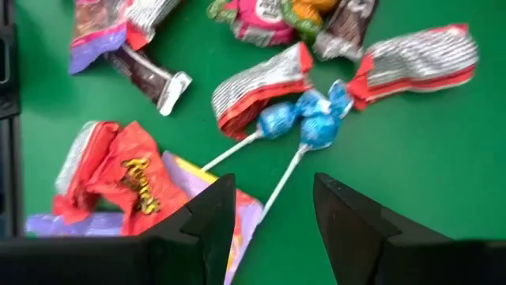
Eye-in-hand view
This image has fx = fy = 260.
The separation between the fingertips and the white stick located at [255, 135] measures 0.06m.
Aligning the claw with the candy located at [340, 39] in the gripper's own frame takes 0.04m to the right and 0.06m up.
Measured along the approach axis, the fingertips are short of the candy located at [340, 39] by 0.07m.
